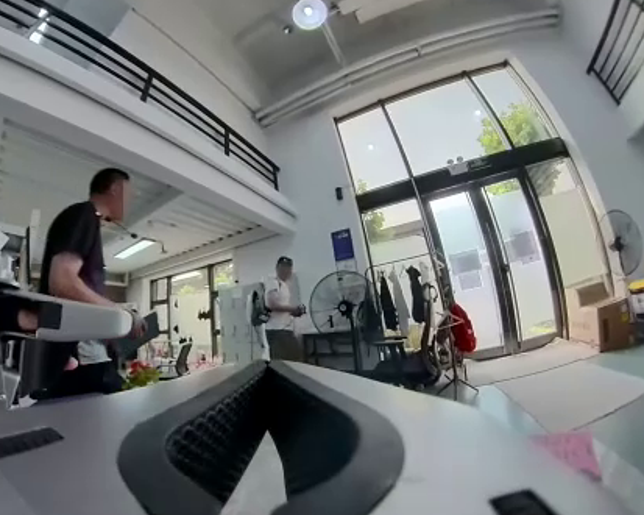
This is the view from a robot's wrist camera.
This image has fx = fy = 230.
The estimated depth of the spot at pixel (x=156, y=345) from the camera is 4.247 meters.
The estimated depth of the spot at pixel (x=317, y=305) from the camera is 3.266 meters.
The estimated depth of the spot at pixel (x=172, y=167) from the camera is 1.656 meters.
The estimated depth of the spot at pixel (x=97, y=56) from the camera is 1.095 meters.
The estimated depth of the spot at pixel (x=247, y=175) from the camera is 2.587 meters.
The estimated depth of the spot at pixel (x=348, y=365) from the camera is 3.023 meters.
